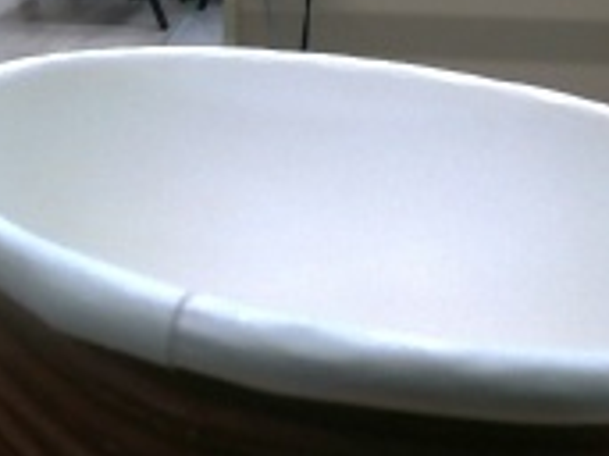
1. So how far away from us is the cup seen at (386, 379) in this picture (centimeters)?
4.0
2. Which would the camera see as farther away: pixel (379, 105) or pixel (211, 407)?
pixel (379, 105)
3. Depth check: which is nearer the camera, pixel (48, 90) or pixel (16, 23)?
pixel (48, 90)
